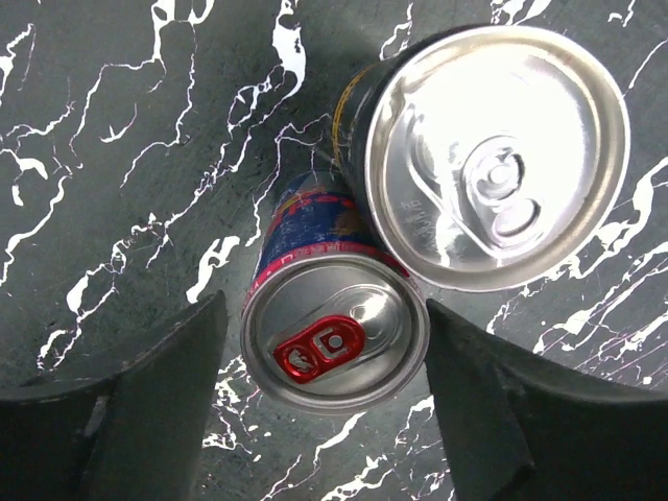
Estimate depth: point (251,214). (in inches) 9.2
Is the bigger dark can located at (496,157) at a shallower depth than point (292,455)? Yes
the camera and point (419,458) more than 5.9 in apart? Yes
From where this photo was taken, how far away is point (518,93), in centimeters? 7.6
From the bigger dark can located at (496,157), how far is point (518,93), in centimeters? 1.2
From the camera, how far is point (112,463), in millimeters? 73
